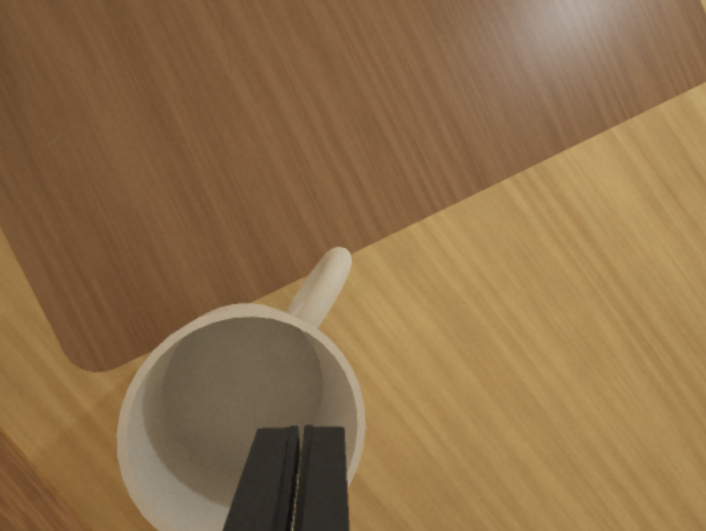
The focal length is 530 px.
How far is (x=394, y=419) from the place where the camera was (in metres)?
0.288

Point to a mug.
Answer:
[229, 399]

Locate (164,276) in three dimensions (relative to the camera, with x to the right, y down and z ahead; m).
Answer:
(-0.094, 0.006, 0.267)

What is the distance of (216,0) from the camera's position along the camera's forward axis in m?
0.279

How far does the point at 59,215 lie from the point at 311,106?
137 millimetres

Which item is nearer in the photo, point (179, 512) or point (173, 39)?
point (179, 512)

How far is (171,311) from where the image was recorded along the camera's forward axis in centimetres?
26.6

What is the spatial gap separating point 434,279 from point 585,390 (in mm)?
114

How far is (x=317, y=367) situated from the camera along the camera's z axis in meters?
0.276

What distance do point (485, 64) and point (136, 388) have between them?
255mm

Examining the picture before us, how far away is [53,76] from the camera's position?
26.1cm

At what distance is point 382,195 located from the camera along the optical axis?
0.292m

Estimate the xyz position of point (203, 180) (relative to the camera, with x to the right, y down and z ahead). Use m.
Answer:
(-0.077, -0.043, 0.273)

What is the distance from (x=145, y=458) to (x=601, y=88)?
0.320 meters

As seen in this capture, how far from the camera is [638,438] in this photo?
318mm

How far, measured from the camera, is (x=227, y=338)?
26.7 cm
